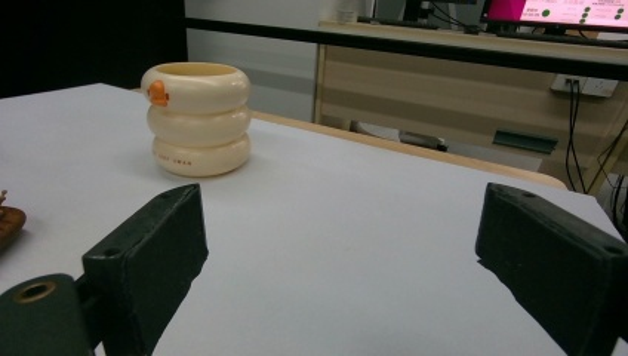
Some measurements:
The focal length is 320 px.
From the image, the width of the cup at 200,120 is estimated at 10 cm.
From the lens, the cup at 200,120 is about 30 cm away.
